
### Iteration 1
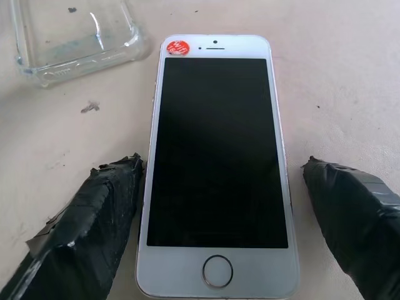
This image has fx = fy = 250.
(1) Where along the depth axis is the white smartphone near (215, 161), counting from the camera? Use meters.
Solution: 0.092

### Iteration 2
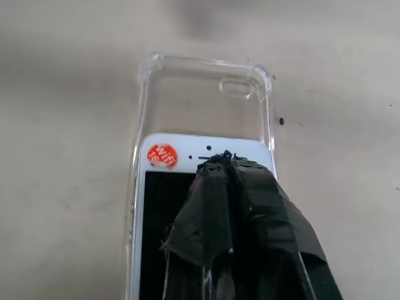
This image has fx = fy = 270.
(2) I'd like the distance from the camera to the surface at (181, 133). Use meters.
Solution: 0.108
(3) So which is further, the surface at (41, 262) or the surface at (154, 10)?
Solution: surface at (154, 10)
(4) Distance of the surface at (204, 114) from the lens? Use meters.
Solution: 0.111

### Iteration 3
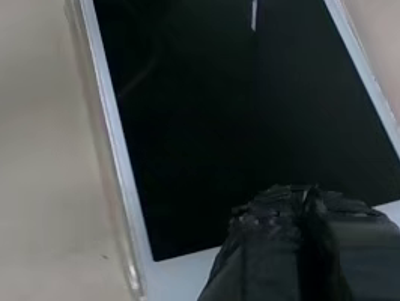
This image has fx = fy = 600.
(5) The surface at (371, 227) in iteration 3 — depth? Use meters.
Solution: 0.076
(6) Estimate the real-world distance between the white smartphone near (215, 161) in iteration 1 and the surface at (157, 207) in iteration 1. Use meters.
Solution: 0.027
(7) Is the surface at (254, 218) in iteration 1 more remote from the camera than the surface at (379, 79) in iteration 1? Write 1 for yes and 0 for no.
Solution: 0
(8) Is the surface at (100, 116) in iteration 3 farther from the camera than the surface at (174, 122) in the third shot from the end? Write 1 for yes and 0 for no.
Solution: 1
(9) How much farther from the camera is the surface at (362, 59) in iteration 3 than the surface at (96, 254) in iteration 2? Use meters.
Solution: 0.045
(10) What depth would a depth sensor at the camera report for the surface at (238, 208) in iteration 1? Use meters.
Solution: 0.084
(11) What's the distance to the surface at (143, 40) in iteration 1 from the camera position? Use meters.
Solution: 0.127
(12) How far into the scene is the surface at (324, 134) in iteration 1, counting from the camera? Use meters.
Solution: 0.106
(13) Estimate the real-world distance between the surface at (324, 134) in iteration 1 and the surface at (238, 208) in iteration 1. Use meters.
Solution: 0.054
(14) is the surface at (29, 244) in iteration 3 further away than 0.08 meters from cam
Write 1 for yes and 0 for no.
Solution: 1
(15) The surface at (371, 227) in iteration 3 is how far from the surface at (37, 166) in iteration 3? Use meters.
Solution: 0.073
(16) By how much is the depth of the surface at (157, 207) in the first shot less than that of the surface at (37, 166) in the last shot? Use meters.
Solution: 0.039
